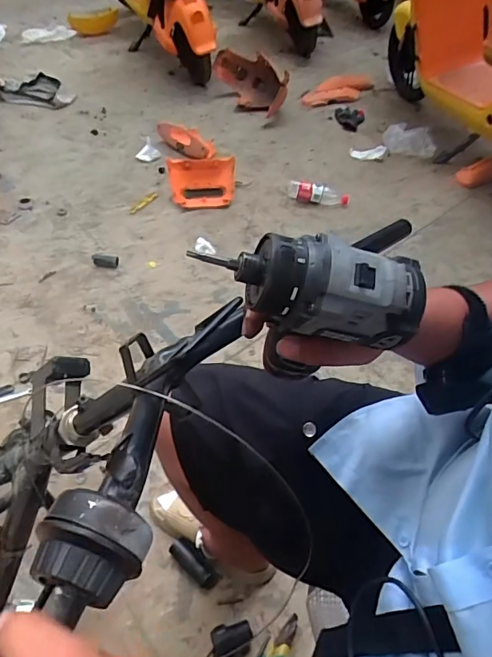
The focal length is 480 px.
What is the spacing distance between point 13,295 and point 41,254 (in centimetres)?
17.3

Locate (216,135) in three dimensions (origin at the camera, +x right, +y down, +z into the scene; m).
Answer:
(-0.125, -0.824, 2.064)

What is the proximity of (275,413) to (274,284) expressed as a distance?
0.304m

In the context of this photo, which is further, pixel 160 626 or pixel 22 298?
pixel 22 298

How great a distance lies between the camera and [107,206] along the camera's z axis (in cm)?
171.6

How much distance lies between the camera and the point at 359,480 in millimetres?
500

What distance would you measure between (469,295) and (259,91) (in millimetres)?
2239

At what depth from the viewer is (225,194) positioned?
5.772 ft

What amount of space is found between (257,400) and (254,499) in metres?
0.113

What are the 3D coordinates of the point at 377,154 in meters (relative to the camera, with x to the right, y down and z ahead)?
(0.550, -0.727, 2.021)

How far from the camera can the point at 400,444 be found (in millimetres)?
520

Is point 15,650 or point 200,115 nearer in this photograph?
point 15,650

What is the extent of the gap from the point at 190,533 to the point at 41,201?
131.1cm

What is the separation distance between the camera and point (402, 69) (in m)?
2.444

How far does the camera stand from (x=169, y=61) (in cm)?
250.8

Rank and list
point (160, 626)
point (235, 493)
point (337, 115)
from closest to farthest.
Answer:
point (235, 493) < point (160, 626) < point (337, 115)

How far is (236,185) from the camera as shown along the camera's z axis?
5.901ft

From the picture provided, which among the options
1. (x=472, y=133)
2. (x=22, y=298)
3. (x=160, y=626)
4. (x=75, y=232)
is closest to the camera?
(x=160, y=626)

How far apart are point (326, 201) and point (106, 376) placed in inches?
40.04

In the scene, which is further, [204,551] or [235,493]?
[204,551]

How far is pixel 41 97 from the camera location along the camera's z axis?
2.207 metres

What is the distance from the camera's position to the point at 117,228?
63.56 inches

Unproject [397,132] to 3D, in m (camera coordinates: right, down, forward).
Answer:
(0.658, -0.852, 2.099)
